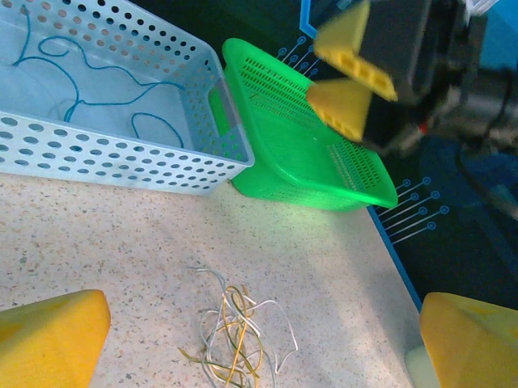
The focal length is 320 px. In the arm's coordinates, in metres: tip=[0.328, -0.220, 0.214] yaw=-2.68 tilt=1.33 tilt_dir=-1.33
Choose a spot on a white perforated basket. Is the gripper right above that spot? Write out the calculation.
White perforated basket: pixel (122, 162)
Spot straight below the gripper: below the picture
Offset right in the picture ≈ -0.036 m
Offset up in the picture ≈ 0.173 m
Picture right, in the arm's axes = (cos(yaw), sin(yaw)) = (cos(-2.68), sin(-2.68)) = (-0.895, -0.445)
Picture up, in the arm's axes = (-sin(yaw), cos(yaw)) = (0.445, -0.895)
Move = offset right · picture right + offset up · picture up = -0.036 · (-0.895, -0.445) + 0.173 · (0.445, -0.895) = (0.109, -0.139) m
Goal = tip + move = (0.328, -0.220) + (0.109, -0.139) = (0.437, -0.359) m
Distance to move = √(0.109² + (-0.139)²) = 0.177 m
Lined up (within 0.02 m)? 0.177 ≥ 0.02, so no
